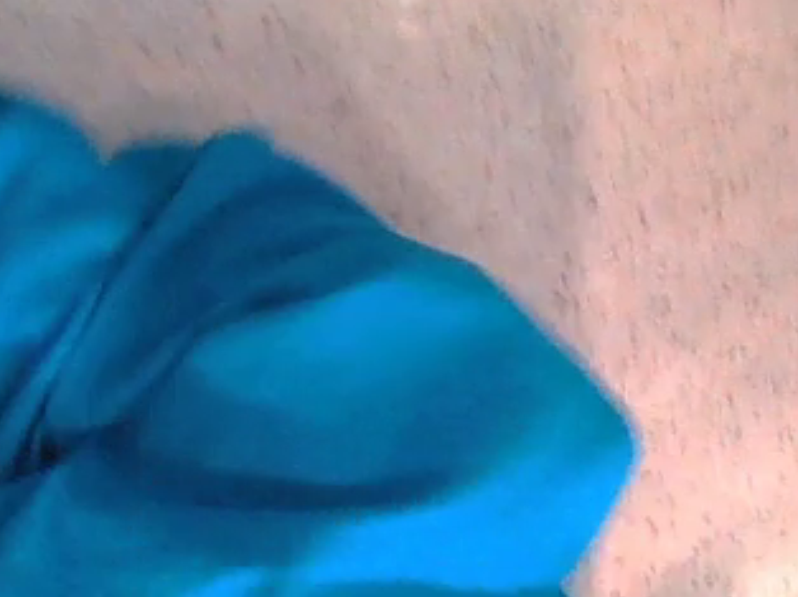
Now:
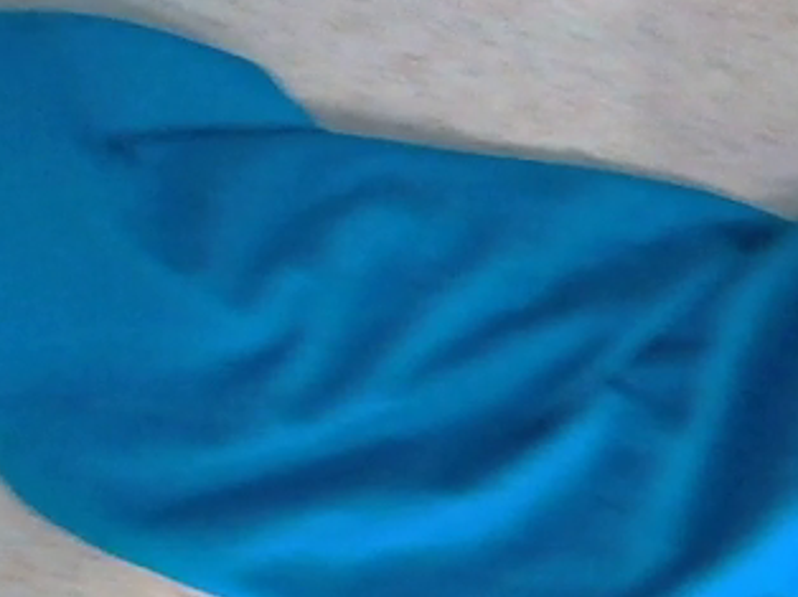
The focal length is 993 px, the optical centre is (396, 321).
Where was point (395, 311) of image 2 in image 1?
out of view
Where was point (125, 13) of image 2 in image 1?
out of view
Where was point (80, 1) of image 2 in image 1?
out of view
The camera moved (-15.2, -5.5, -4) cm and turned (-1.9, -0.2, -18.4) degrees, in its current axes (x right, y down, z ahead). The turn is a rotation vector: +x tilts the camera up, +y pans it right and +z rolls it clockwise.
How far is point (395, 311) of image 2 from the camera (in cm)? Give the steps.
Same point in image 1: out of view, so can't triangulate
Depth ≈ 26.8 cm
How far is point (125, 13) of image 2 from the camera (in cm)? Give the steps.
Same point in image 1: out of view, so can't triangulate
Depth ≈ 27.9 cm
